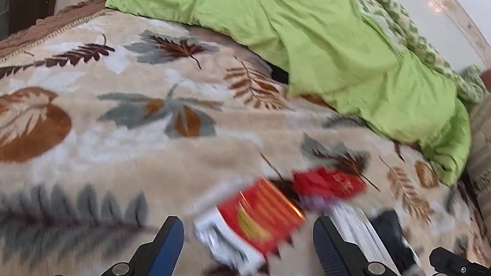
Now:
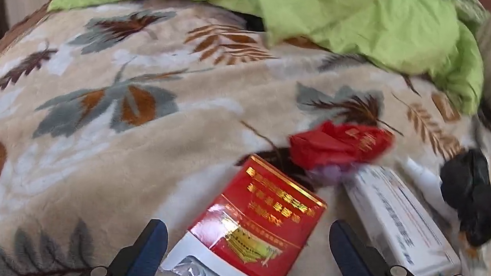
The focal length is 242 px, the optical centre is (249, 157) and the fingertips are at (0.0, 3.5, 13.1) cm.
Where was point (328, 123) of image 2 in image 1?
[322, 168]
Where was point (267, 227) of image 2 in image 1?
[266, 222]
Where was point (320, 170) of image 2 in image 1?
[310, 197]
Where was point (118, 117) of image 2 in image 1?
[171, 126]
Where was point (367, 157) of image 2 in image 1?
[344, 197]
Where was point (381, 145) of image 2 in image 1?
[356, 191]
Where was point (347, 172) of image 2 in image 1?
[328, 204]
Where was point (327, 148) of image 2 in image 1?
[318, 183]
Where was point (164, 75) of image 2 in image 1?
[207, 103]
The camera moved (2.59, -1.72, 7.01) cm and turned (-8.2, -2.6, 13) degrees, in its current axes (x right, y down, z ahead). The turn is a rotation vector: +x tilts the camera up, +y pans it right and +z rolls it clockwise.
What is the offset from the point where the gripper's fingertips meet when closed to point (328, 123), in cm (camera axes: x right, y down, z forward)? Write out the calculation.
Match in image 1: (322, 168)
Lens distortion: small
Without the rotation = (322, 168) rotated by (8.2, 2.6, -13) degrees = (331, 115)
Shift in y = 115 - 123 = -8 px, too small to triangulate
Depth by eye ≈ 17.9 cm
Right of the camera ≈ 6.2 cm
Down from the camera ≈ -2.7 cm
Offset = (right, down, depth) - fingertips = (6.2, -2.7, 17.9) - (0.0, 3.5, 13.1) = (6.2, -6.2, 4.8) cm
Would the fingertips close on that exact spot? no
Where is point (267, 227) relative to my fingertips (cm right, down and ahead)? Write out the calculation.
Match in image 1: (266, 222)
Lens distortion: small
Without the rotation = (266, 222) rotated by (8.2, 2.6, -13) degrees = (286, 180)
Shift in y = 180 - 227 = -47 px
Pixels from centre = 180 - 157 = 23 px
Depth = (focal length · move down - pixels from centre · move ahead) / shift = (242 · (-1.72) - 23 · 7.01) / (-47) = (-416.24 - 161.23) / (-47) = -577.47 / (-47) = 12.3 cm
Right of the camera = (x - centre x) · depth / focal length = (267 - 249) · 12.3 / 242 = 0.9 cm
Down from the camera = (y - centre y) · depth / focal length = (227 - 157) · 12.3 / 242 = 3.6 cm
Offset = (right, down, depth) - fingertips = (0.9, 3.6, 12.3) - (0.0, 3.5, 13.1) = (0.9, 0.1, -0.8) cm
Would the fingertips close on that exact spot? yes
